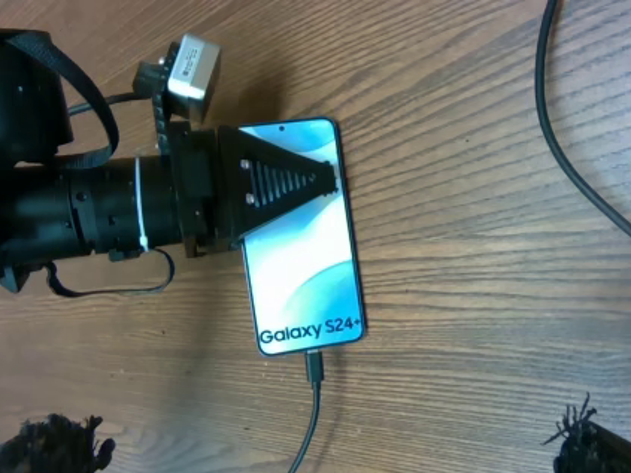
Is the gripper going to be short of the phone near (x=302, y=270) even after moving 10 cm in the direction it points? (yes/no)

yes

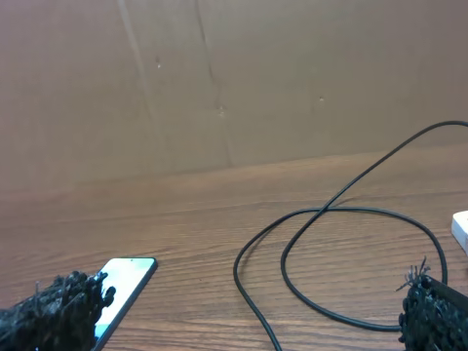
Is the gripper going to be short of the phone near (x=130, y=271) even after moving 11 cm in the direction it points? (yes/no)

yes

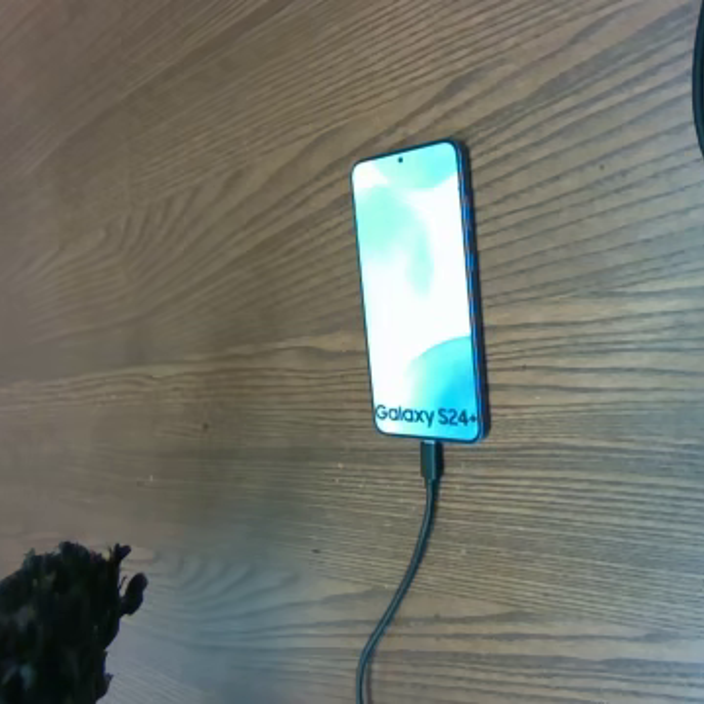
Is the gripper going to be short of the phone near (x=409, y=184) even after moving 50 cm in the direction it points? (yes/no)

no

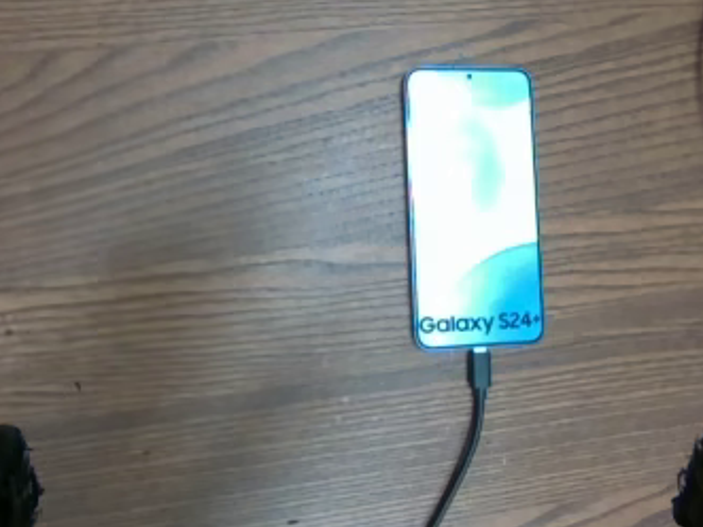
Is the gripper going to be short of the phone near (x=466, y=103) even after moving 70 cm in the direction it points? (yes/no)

no

